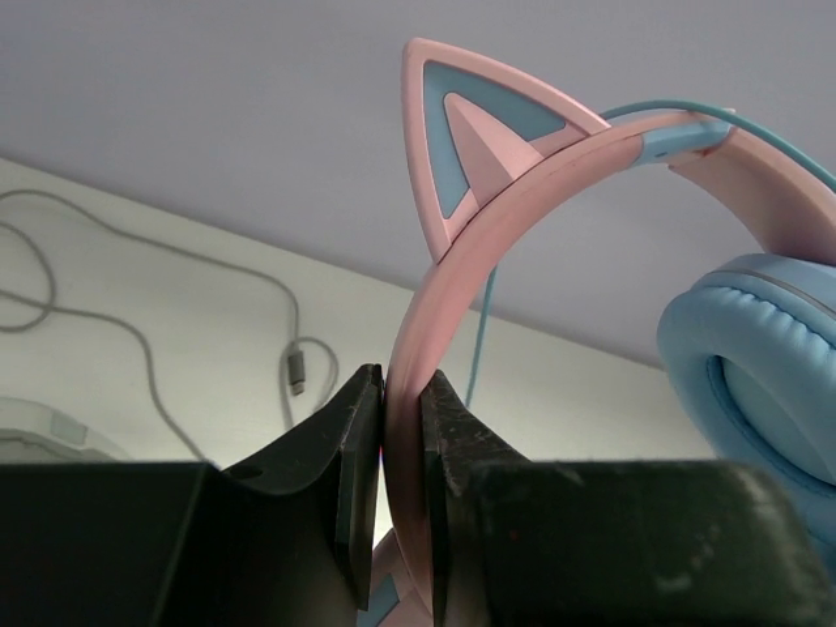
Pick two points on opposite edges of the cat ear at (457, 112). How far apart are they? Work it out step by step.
Actual size ~ 4.0 cm
Opposite edges: (406, 47), (513, 182)
Size in pixels = sqrt((513 - 406)**2 + (182 - 47)**2) = 172 px
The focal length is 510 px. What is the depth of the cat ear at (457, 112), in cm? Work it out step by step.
Depth = focal length * actual size / size in pixels = 510 * 4.0 / 172 = 11.9 cm
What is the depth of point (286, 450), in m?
0.09
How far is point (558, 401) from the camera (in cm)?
69.5
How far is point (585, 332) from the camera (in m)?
0.78
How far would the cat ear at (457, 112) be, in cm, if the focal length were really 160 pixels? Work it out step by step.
Depth = focal length * actual size / size in pixels = 160 * 4.0 / 172 = 3.7 cm
